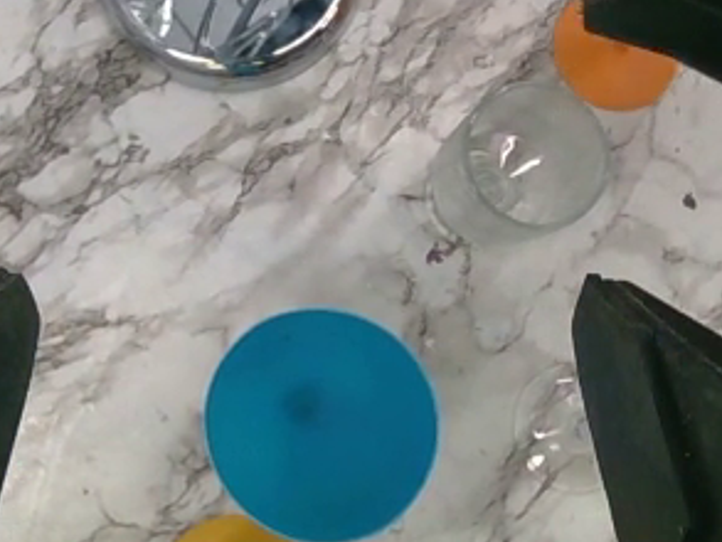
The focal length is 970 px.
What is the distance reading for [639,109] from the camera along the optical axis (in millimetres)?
553

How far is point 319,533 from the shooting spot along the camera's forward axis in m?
0.349

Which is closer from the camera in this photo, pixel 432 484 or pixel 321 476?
pixel 321 476

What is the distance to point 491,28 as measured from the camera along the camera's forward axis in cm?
54.6

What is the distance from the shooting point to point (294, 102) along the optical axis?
52.7 centimetres

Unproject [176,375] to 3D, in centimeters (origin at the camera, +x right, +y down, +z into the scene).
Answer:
(-9.6, 5.3, 50.6)

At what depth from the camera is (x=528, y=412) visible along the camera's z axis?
1.735 feet

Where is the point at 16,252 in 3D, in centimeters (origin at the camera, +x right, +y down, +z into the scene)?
(-17.9, -1.0, 50.0)

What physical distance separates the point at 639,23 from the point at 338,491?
0.193m

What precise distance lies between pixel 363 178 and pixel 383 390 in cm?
19.0

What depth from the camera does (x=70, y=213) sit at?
50.5 centimetres

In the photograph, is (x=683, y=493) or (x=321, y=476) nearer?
(x=683, y=493)

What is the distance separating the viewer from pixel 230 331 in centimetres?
51.1

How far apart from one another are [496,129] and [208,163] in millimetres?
171

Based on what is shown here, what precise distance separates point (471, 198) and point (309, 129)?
12.8 cm

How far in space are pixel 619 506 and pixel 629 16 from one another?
17.3cm

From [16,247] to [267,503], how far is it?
23.1 centimetres

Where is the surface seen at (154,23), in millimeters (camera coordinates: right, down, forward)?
(-110, -131, 501)

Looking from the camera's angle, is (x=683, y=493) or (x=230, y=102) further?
(x=230, y=102)

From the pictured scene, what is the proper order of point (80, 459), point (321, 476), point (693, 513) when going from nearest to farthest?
point (693, 513) < point (321, 476) < point (80, 459)

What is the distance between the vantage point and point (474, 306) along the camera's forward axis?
20.87 inches

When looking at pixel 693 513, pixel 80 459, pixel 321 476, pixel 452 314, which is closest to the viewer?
pixel 693 513

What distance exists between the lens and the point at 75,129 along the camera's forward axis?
0.509 m
